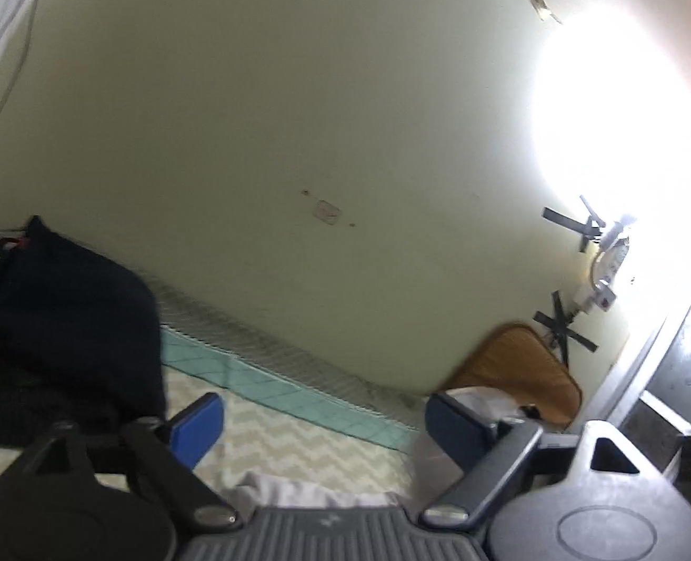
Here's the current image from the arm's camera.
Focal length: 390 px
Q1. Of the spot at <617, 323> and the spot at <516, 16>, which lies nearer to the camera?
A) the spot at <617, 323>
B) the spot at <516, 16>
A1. B

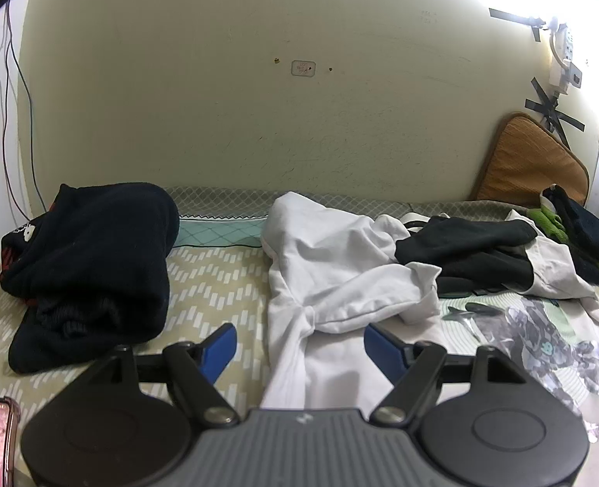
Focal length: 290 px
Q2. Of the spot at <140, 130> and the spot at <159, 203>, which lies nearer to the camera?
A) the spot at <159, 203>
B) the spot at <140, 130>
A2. A

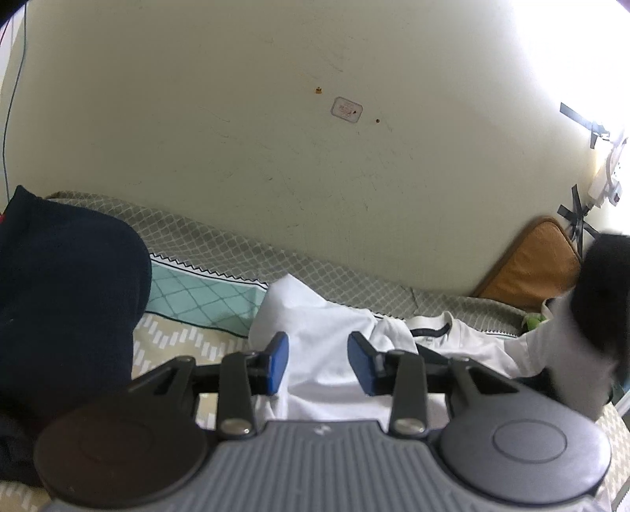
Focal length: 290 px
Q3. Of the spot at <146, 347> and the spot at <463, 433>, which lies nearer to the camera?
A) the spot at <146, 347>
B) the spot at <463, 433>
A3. B

